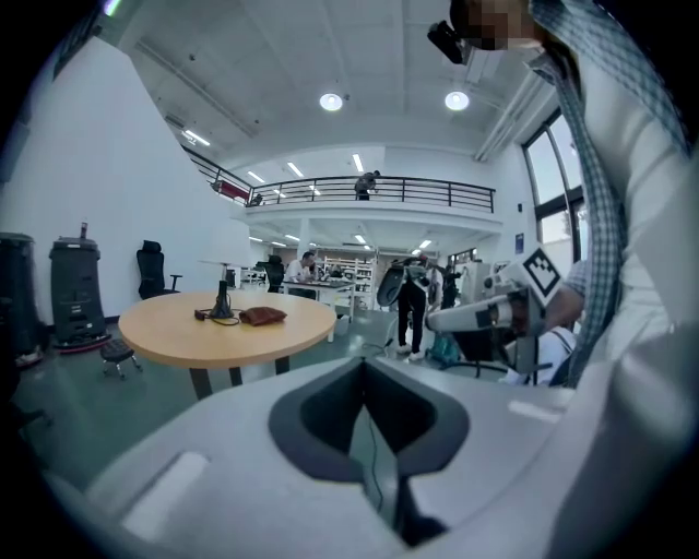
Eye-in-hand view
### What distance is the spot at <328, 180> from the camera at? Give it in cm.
452 centimetres

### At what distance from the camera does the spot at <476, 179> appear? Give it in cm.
321 centimetres

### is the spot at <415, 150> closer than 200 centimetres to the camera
no

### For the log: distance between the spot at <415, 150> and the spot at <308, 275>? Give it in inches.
168 inches

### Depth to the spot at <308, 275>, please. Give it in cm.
237 centimetres

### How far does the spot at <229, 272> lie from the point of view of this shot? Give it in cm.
498 centimetres

